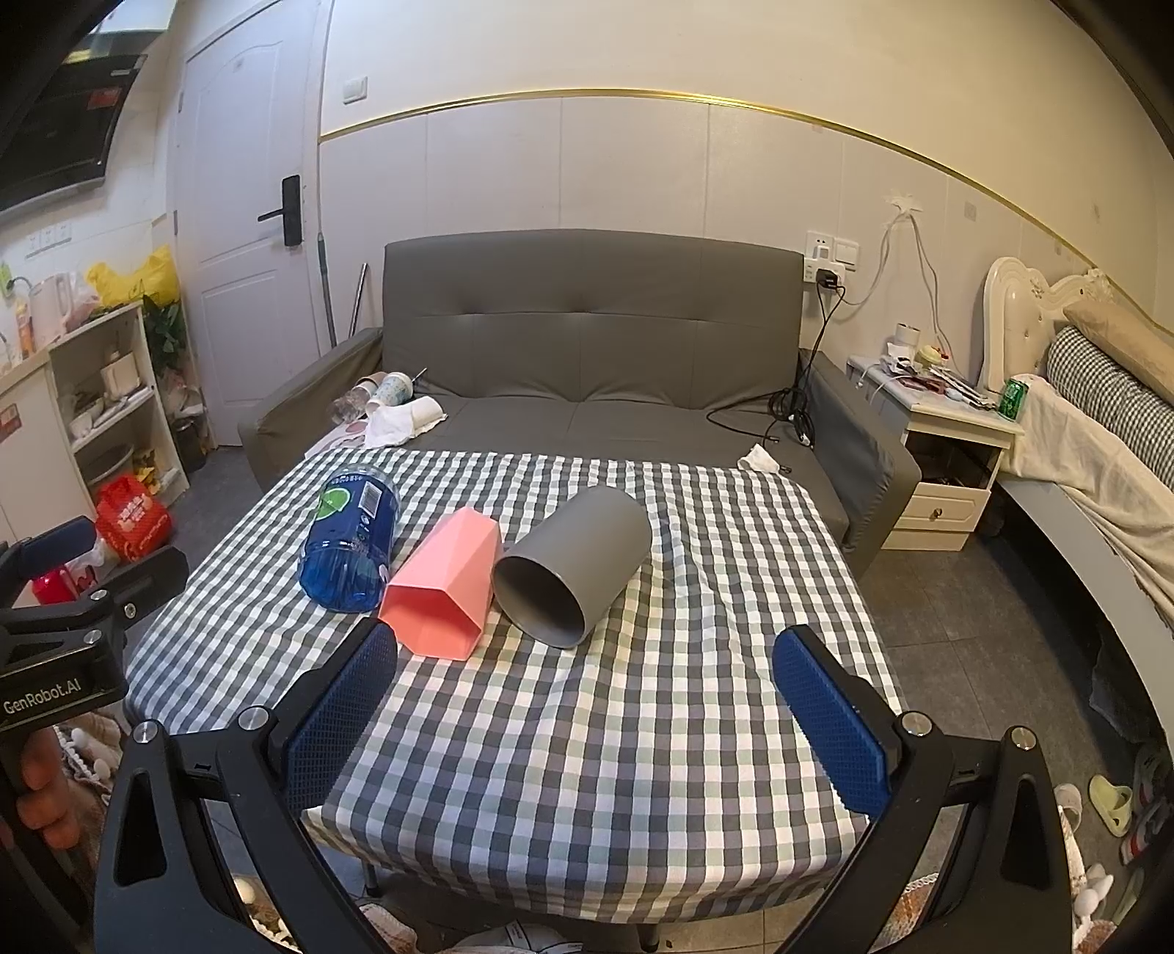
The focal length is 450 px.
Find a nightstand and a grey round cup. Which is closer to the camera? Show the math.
Nightstand: pixel (947, 461), depth ≈ 110.0 cm
Grey round cup: pixel (577, 538), depth ≈ 26.7 cm
Compare the depths: 26.7 < 110.0
Closer to the camera: grey round cup
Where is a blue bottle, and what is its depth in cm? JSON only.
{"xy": [348, 544], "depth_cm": 26.2}
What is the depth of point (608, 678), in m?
0.255
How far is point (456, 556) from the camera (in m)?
0.264
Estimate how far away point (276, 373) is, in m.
1.383
